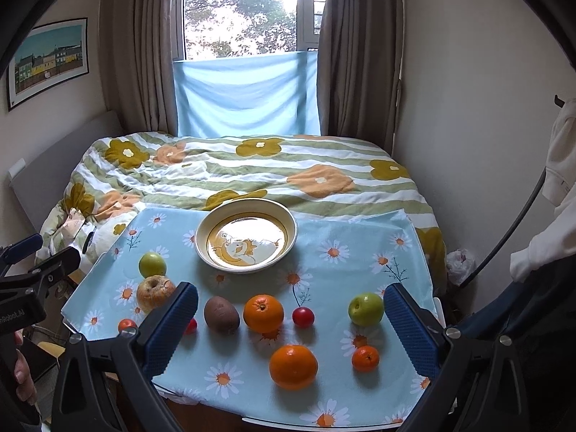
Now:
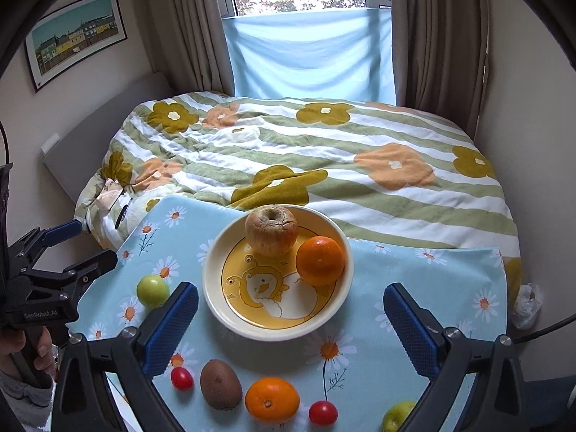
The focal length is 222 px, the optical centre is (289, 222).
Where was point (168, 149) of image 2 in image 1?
[125, 182]
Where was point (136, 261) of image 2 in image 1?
[127, 255]
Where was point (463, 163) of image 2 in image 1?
[379, 171]
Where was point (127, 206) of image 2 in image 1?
[93, 232]
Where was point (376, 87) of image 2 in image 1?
[302, 121]
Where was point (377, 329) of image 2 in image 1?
[322, 262]
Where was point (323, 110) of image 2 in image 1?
[258, 145]
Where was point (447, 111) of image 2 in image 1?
[366, 133]
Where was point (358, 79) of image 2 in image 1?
[287, 116]
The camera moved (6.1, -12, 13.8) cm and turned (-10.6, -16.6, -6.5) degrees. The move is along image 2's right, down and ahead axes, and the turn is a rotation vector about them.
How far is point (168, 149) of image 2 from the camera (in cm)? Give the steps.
Same point in image 1: (125, 182)
Lens distortion: too large to triangulate
Depth ≈ 96.7 cm
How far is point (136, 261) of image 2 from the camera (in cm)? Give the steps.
Same point in image 1: (127, 255)
Lens distortion: too large to triangulate
Depth ≈ 35.5 cm
